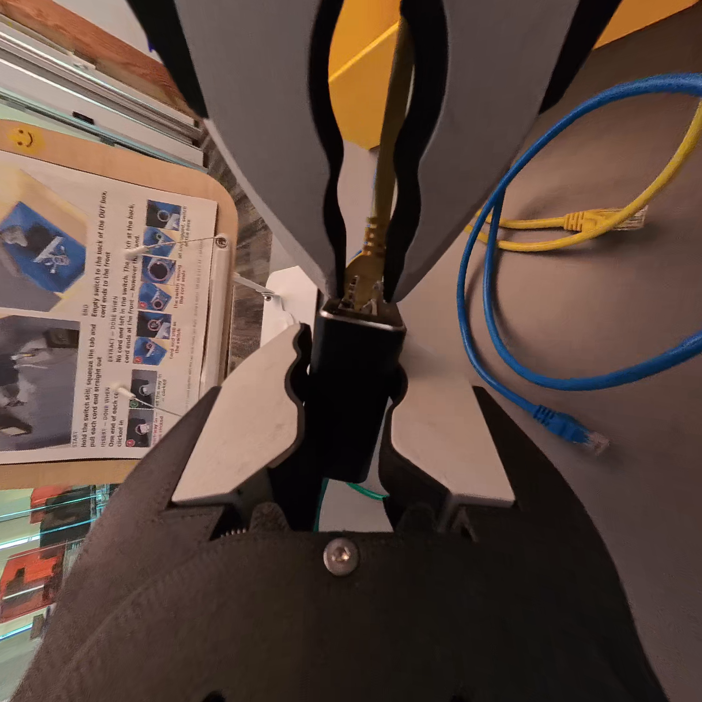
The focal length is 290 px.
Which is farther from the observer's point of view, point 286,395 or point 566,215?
point 566,215

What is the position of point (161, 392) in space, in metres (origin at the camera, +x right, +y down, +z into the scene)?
(-0.202, 0.044, 0.315)

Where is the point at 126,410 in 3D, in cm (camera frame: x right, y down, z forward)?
(-23.4, 6.2, 30.8)

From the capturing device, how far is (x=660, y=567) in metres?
0.160

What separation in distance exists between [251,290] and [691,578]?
99.37 inches

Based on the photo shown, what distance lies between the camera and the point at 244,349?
246.7 cm

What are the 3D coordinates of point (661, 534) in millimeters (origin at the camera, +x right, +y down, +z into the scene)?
(169, 99, 160)

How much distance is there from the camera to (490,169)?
6.5 centimetres

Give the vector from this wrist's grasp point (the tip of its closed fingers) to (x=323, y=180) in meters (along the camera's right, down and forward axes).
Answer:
(-0.006, -0.028, -0.079)

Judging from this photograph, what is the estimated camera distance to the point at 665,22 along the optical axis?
169 millimetres

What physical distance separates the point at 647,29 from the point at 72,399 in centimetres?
52.3

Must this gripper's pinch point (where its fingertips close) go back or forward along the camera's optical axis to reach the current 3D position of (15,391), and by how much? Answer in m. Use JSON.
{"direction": "forward", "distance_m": 0.130}

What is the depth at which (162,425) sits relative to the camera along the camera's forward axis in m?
0.316

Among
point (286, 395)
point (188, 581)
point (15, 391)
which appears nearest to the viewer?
point (188, 581)

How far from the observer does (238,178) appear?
0.219 ft

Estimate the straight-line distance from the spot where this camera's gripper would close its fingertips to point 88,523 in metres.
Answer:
4.688

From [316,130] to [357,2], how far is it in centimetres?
41.4

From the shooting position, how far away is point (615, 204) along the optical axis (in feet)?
0.597

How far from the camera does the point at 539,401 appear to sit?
8.13 inches

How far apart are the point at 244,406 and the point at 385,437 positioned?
4.1 centimetres

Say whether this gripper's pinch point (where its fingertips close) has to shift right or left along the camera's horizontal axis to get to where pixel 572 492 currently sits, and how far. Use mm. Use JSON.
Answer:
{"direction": "right", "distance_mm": 48}

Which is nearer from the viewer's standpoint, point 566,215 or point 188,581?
point 188,581

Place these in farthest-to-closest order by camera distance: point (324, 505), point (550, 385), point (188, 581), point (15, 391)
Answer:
point (324, 505)
point (15, 391)
point (550, 385)
point (188, 581)

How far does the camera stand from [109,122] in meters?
2.965

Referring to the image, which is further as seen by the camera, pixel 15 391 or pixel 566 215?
pixel 15 391

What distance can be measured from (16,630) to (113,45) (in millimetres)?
4842
